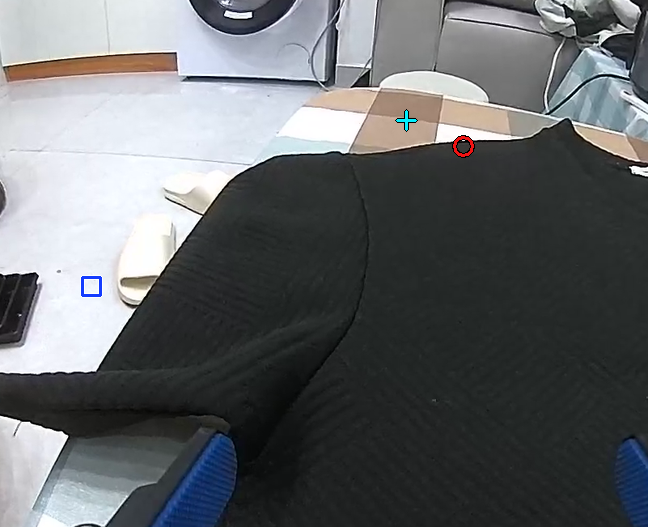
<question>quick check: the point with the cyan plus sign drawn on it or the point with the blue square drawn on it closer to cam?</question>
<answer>Should be the point with the cyan plus sign drawn on it.</answer>
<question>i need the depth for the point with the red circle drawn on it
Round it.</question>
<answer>40 centimeters.</answer>
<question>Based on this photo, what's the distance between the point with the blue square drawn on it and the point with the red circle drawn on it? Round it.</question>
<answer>About 94 centimeters apart.</answer>
